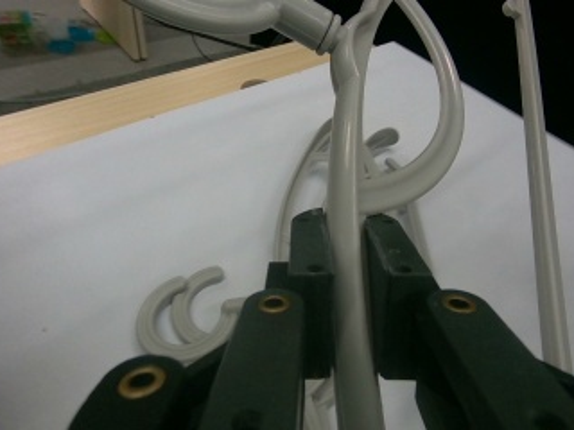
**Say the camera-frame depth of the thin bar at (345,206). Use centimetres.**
10.1 cm.

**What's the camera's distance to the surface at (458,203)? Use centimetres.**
37.7 cm.

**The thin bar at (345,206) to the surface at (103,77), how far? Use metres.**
1.733 m.

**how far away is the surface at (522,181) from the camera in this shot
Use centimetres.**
41.3 cm.

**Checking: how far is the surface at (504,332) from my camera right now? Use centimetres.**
6.0 cm.

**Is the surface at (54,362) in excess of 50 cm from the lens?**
No.

